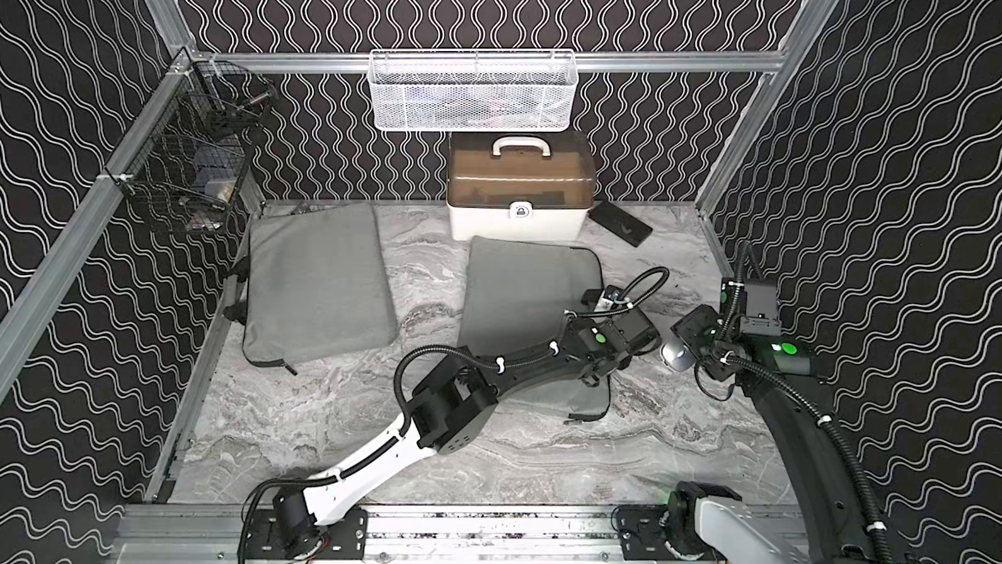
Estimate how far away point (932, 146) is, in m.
0.657
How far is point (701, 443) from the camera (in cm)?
85.5
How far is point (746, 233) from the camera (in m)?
1.090
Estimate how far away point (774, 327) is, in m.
0.593
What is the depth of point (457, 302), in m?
1.038
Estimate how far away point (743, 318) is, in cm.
59.6
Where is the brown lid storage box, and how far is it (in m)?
(519, 186), 1.129 m
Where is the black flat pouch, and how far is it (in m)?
(622, 226), 1.155 m
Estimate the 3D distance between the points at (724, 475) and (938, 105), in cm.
64.7
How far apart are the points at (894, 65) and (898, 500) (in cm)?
65.5
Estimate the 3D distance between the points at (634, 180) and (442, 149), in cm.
50.4
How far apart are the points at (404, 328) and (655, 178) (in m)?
0.751
